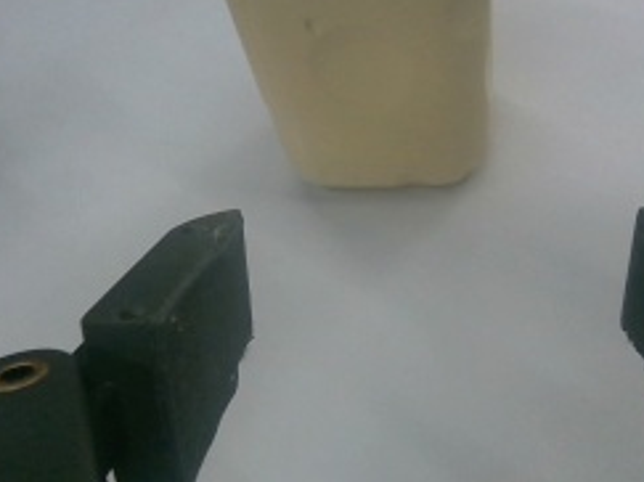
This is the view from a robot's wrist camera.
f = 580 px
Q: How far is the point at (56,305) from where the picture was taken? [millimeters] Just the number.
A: 236
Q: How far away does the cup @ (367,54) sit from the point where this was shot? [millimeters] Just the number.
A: 179
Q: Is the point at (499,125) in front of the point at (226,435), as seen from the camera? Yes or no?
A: no
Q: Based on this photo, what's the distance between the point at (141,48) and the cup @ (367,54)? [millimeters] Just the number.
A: 208
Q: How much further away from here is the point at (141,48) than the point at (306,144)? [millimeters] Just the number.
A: 127
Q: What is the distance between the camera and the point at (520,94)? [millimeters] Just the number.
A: 255
